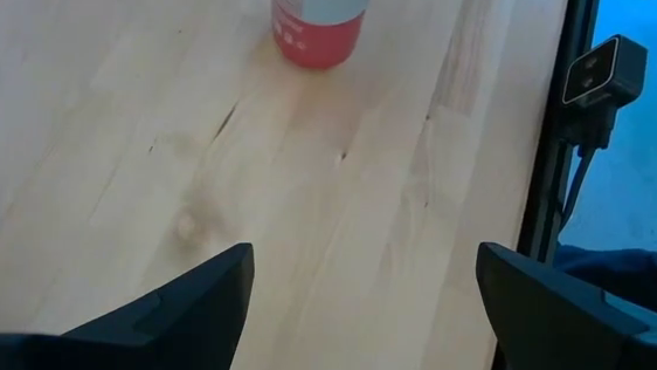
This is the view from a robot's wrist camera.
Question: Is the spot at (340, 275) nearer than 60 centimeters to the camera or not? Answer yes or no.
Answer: yes

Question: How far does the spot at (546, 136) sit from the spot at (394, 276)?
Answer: About 17.3 centimeters, straight-line.

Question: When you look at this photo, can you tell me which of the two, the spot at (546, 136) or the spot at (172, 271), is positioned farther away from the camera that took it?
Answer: That would be the spot at (546, 136).

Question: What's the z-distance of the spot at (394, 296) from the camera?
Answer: It's 25.6 centimeters away.

